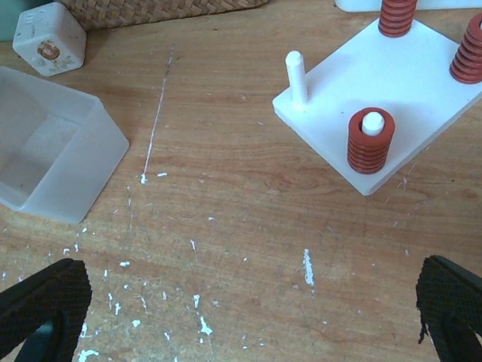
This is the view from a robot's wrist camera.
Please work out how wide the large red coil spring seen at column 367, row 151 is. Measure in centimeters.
Something like 2.7 centimeters.
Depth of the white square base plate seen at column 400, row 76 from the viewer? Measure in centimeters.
I'd estimate 31.0 centimeters.
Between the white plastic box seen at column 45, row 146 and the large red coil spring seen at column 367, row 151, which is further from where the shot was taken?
The more distant is the white plastic box.
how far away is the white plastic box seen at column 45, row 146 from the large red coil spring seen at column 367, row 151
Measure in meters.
Estimated: 0.333 meters.
